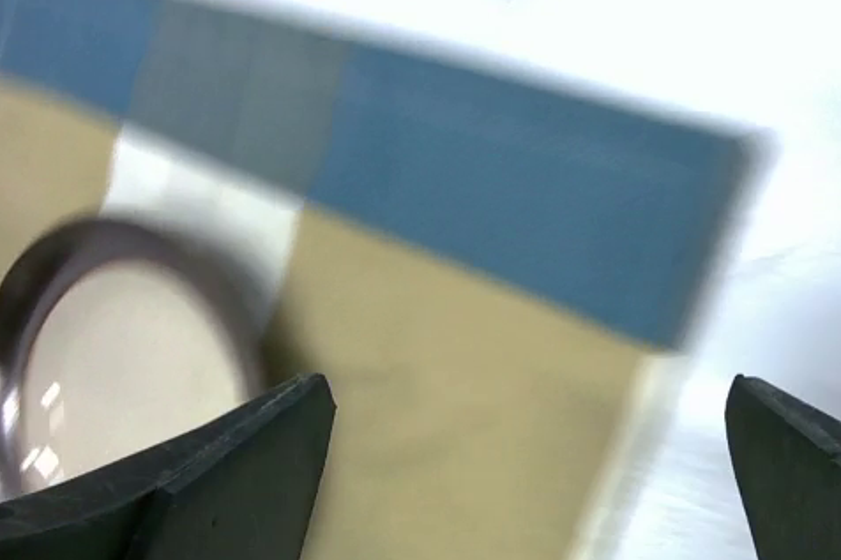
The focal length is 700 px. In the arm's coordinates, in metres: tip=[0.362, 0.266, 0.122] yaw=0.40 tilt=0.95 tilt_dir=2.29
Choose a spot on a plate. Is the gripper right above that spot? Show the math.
Plate: at (106, 329)
Where the gripper would land: (656, 358)
Gap right in the image ~ -0.289 m
Gap up in the image ~ 0.010 m
Image right, in the arm's axes = (cos(yaw), sin(yaw)) = (cos(0.40), sin(0.40)) = (0.921, 0.389)
Image up, in the arm's axes = (-sin(yaw), cos(yaw)) = (-0.389, 0.921)
Move = gap right * image right + gap up * image up = -0.289 * (0.921, 0.389) + 0.010 * (-0.389, 0.921) = (-0.270, -0.103) m
New position = tip + move = (0.362, 0.266) + (-0.270, -0.103) = (0.092, 0.163) m
Length of the move = sqrt((-0.270)**2 + (-0.103)**2) = 0.289 m
Lined up (within 0.02 m)? 0.289 >= 0.02, so no
